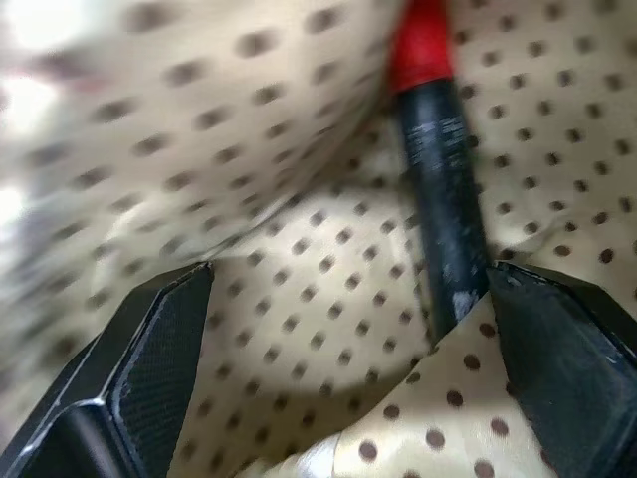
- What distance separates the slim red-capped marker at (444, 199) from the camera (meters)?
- ~0.098 meters
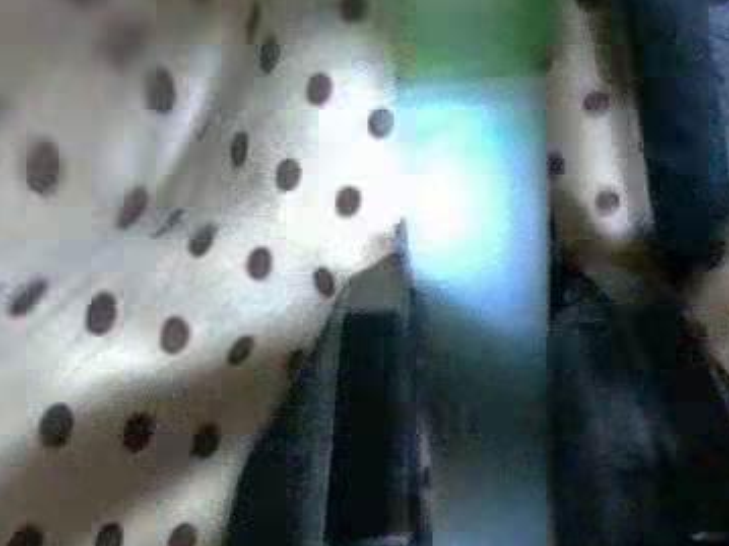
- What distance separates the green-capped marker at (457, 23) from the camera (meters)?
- ~0.079 meters
